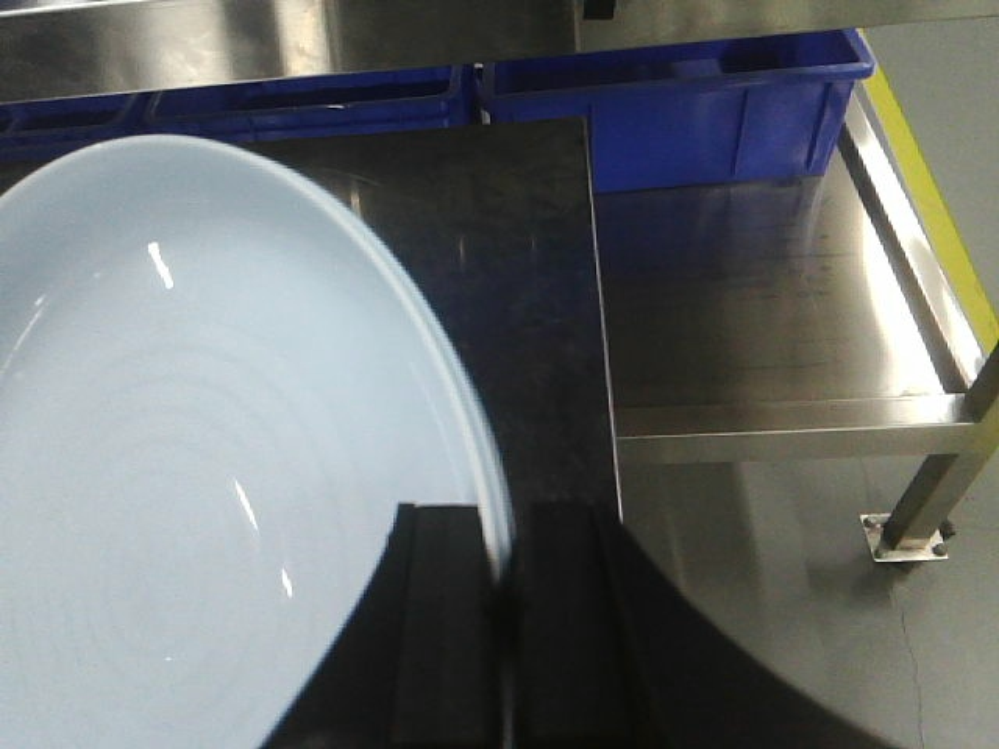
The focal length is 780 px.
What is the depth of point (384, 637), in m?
0.087
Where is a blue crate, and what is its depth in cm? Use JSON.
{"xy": [234, 116], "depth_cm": 98.4}
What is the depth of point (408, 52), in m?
0.476
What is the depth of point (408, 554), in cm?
10.3
